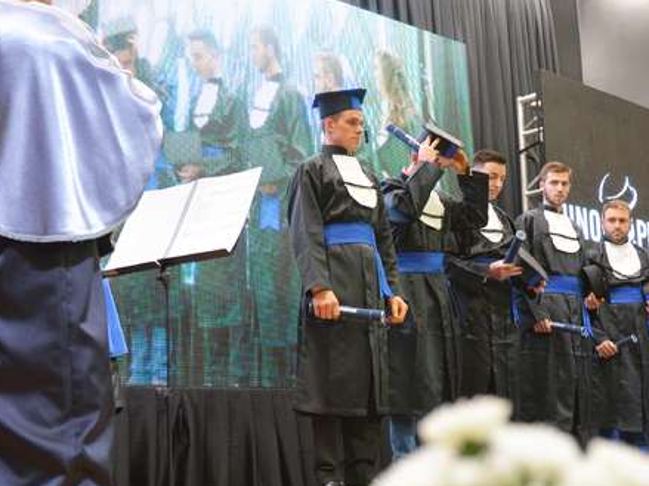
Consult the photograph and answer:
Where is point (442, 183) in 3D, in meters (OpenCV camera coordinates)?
(0.76, -0.38, 7.16)

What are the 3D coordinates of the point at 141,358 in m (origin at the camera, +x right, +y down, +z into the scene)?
(-0.85, 0.54, 5.33)

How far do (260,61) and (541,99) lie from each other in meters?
2.10

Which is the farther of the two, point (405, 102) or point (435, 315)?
point (405, 102)

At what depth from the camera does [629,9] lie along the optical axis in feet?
31.3

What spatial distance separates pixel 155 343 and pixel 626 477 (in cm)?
516

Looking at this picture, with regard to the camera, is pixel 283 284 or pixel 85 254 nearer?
pixel 85 254

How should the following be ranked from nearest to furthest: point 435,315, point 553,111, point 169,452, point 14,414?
point 14,414 → point 169,452 → point 435,315 → point 553,111

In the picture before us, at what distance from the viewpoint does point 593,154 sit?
778 cm

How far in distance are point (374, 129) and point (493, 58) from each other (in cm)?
186

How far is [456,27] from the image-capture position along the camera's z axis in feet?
26.4

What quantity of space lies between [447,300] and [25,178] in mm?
3077

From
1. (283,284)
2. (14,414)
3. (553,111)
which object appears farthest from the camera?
(553,111)

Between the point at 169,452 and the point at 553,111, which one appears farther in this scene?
the point at 553,111

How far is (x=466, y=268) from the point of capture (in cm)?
519

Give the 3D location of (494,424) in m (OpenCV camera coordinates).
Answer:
(0.05, 0.06, 0.36)

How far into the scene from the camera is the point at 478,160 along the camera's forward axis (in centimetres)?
552

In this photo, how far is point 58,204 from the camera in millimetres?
2034

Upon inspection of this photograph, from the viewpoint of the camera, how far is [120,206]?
212 cm

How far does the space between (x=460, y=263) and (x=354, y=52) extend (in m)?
2.16

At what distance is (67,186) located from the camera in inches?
81.1

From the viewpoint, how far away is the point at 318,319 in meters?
4.20

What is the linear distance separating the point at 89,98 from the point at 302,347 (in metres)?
2.18
